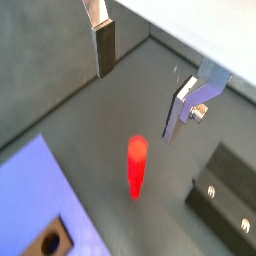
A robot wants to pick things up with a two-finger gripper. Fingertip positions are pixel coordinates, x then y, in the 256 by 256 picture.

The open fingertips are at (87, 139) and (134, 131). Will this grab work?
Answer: No

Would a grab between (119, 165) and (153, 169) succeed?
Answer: Yes

